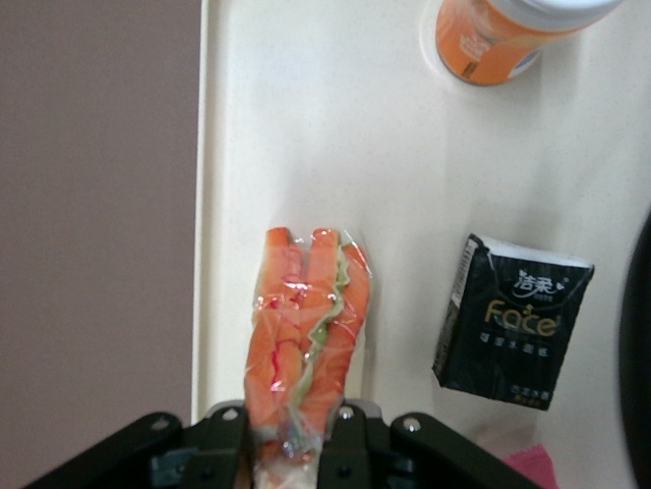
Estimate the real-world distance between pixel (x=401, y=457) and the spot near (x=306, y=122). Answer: 156 mm
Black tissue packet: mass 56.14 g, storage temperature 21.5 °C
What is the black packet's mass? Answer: The black packet's mass is 56.14 g.
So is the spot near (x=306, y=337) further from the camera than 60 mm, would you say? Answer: yes
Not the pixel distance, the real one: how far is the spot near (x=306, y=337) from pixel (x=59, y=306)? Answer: 166 mm
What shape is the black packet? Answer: Roughly rectangular
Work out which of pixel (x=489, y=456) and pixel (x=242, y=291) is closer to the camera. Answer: pixel (x=489, y=456)
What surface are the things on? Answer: They are on a smooth, off-white surface with a raised edge.
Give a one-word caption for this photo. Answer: Packages
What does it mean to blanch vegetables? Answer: Boil briefly, then chill in ice water
